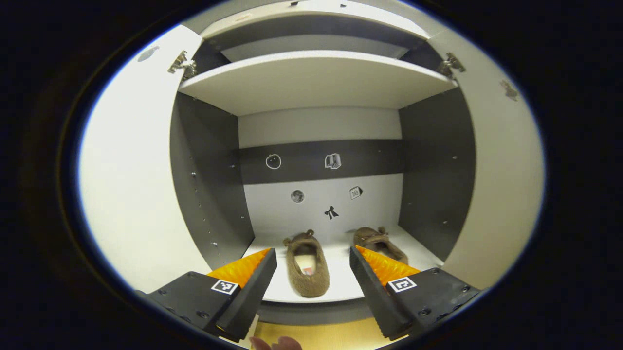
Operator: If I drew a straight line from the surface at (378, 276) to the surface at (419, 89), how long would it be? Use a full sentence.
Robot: Going straight from the surface at (378, 276) to the surface at (419, 89) covers 14.8 inches.
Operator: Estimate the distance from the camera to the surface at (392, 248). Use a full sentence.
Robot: Looking through the camera, the surface at (392, 248) is about 10.4 inches away.
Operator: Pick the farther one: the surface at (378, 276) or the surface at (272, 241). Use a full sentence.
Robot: From the camera's viewpoint, the farther of the surface at (378, 276) and the surface at (272, 241) is the surface at (272, 241).
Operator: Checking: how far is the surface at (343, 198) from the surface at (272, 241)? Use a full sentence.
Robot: The direct distance between the surface at (343, 198) and the surface at (272, 241) works out to 10.6 inches.
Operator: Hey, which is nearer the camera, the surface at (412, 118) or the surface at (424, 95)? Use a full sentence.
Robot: Weighing the surface at (412, 118) against the surface at (424, 95) for camera distance, the nearer is the surface at (424, 95).
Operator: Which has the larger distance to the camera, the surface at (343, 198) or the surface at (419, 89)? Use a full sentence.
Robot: Of the pair the surface at (343, 198) and the surface at (419, 89), the one farther out is the surface at (343, 198).
